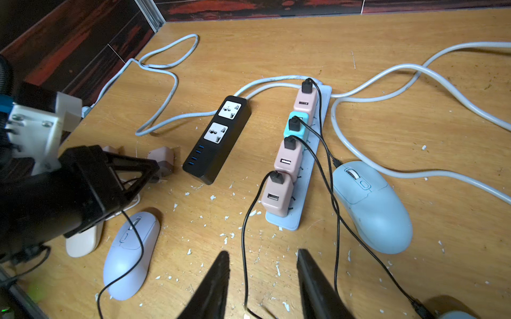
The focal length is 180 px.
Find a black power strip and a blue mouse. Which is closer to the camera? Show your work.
Black power strip: at (203, 164), depth ≈ 28.7 cm
Blue mouse: at (376, 210), depth ≈ 20.1 cm
Comparison: 20.1 < 28.7
Closer to the camera: blue mouse
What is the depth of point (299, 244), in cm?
23.5
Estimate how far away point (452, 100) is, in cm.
27.5
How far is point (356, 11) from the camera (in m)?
0.437
